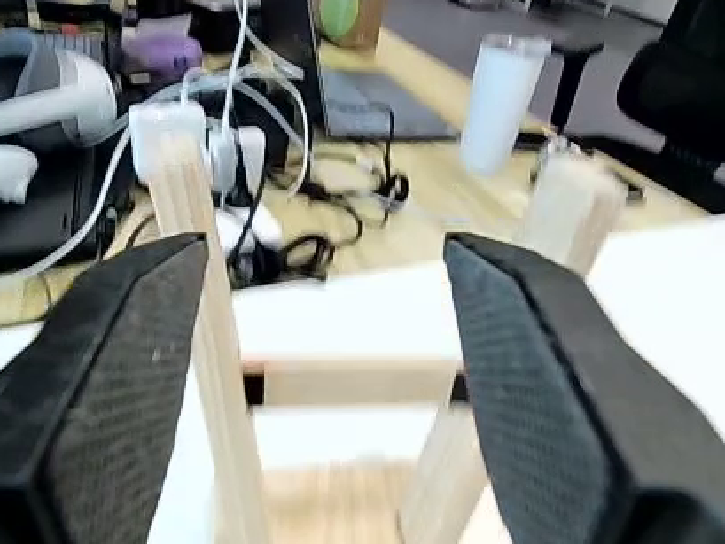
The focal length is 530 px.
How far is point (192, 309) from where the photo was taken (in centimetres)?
9.3

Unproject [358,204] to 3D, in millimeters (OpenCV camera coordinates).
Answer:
(-5, -85, 663)

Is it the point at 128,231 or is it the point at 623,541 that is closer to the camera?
the point at 623,541

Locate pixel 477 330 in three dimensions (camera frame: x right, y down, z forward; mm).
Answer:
(18, 9, 87)

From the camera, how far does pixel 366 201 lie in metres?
0.67

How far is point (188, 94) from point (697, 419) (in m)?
0.61

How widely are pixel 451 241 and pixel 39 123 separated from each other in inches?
23.21

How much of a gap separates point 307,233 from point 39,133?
0.31 metres

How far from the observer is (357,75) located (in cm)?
103.1

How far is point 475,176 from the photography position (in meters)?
0.78

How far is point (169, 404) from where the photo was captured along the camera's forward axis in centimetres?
8.2

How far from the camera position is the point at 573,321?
0.223ft

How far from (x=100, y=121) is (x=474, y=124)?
0.50 m

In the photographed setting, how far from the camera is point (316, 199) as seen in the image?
0.66 metres

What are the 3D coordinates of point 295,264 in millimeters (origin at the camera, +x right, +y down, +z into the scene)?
(-69, -8, 537)

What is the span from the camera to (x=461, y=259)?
94 millimetres

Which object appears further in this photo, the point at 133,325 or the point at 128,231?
the point at 128,231

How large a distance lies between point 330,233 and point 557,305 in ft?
1.79

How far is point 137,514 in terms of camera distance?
0.233 feet

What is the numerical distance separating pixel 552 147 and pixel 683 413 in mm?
847
